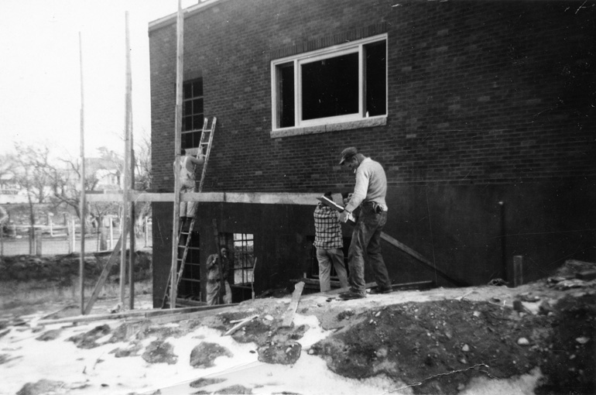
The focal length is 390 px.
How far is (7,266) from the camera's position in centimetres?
1466

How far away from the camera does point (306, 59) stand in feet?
25.9

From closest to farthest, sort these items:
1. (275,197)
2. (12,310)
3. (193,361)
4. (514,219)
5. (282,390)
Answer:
(282,390) → (193,361) → (514,219) → (275,197) → (12,310)

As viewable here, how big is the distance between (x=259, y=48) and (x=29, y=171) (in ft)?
25.9

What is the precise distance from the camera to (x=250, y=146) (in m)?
8.64

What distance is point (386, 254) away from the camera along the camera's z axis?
6.90m

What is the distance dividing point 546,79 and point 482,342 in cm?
384

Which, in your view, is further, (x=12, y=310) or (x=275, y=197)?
(x=12, y=310)

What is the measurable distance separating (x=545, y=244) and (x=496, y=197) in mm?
898

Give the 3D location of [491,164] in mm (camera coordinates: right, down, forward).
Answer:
(2912, -496, 5895)

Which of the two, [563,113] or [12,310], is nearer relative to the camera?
[563,113]

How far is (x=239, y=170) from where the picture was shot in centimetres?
881

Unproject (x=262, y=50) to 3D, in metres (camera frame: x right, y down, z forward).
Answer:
(-0.76, -3.16, 8.42)

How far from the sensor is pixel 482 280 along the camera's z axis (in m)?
5.96

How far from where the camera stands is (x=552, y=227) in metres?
5.44

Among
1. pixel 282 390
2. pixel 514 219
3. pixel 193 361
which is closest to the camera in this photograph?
pixel 282 390

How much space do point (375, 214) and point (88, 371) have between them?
4.22 m

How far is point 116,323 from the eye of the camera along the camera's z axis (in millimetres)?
6074

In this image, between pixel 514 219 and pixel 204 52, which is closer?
pixel 514 219

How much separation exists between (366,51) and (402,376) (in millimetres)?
5615

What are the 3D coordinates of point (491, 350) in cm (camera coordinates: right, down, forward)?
(190, 149, 382)

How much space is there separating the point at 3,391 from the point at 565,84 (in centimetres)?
816

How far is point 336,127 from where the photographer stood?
24.1 ft
